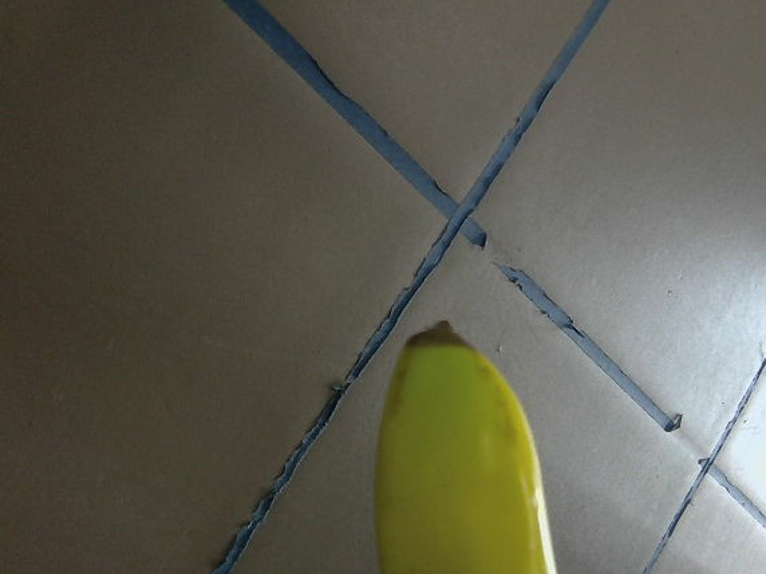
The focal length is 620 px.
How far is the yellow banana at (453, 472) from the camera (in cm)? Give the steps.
Real span ≈ 3.3 cm
Opposite edges: (376, 482), (537, 462)
Span in the image = √((537 − 376)² + (482 − 462)²) = 162 px
Depth = focal length × real span / span in the image = 620 × 3.3 / 162 = 12.6 cm
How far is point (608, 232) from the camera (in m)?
0.411
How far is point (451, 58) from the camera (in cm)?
30.9
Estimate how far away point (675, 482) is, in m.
0.550
